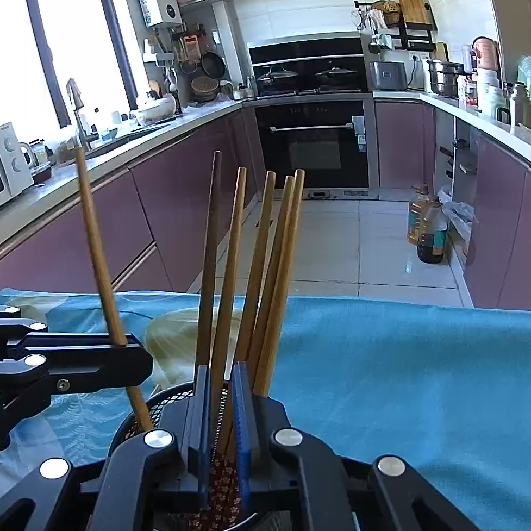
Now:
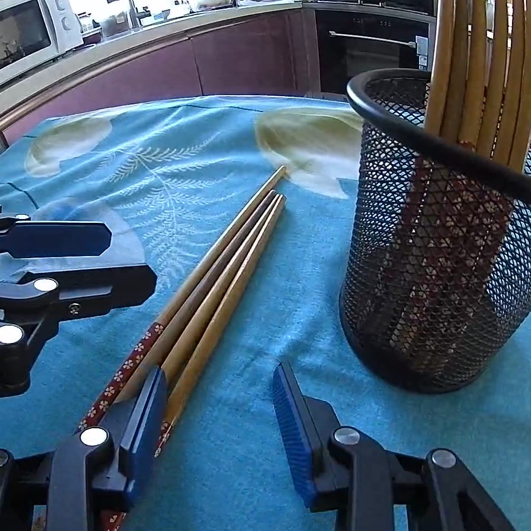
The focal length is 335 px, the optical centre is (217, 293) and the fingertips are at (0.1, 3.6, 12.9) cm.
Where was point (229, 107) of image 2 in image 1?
[130, 312]
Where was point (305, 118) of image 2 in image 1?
[182, 326]
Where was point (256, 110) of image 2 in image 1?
[148, 317]
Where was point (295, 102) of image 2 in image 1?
[180, 299]
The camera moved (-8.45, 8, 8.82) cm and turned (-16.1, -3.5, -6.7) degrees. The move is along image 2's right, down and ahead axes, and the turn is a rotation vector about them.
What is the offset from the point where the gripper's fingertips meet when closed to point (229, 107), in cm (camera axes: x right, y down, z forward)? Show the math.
Match in image 1: (130, 312)
Lens distortion: too large to triangulate
Depth by eye: about 27.9 cm
Right of the camera: about 1.1 cm
Down from the camera: about -17.4 cm
Offset = (right, down, depth) - fingertips = (1.1, -17.4, 27.9) - (0.1, 3.6, 12.9) = (1.0, -21.0, 15.0) cm
Between the fingers? no
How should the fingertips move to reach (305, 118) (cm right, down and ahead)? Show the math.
Match in image 1: (182, 326)
Lens distortion: too large to triangulate
Depth by eye: about 24.4 cm
Right of the camera: about 7.3 cm
Down from the camera: about -14.5 cm
Offset = (right, down, depth) - fingertips = (7.3, -14.5, 24.4) - (0.1, 3.6, 12.9) = (7.2, -18.1, 11.5) cm
Between the fingers? no
